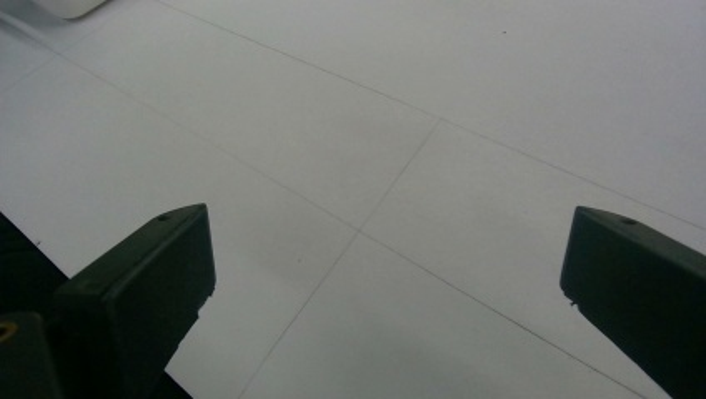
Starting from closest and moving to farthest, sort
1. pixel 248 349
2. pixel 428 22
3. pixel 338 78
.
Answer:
pixel 248 349 < pixel 338 78 < pixel 428 22

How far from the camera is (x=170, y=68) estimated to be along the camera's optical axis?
0.28 m

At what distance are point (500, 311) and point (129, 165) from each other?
0.24m

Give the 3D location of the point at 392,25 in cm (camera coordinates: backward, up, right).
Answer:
(-28.1, 13.5, 3.1)

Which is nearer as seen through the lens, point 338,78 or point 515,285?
point 515,285

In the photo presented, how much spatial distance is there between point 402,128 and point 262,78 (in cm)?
11.2

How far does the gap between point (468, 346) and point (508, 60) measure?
0.19m

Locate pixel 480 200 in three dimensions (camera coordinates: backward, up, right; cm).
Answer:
(-19.8, -0.1, 7.0)

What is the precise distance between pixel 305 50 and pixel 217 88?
0.07 meters

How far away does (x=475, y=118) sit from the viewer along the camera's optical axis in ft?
0.74

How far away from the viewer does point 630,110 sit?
0.715ft

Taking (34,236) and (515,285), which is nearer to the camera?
(515,285)

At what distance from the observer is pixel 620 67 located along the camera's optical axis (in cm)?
23.7

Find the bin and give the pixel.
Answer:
(70, 5)

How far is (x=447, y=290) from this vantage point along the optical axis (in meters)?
0.18

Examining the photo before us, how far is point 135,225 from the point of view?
8.30 inches

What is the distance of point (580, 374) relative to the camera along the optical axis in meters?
0.15

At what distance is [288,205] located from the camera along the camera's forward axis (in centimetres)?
20.9
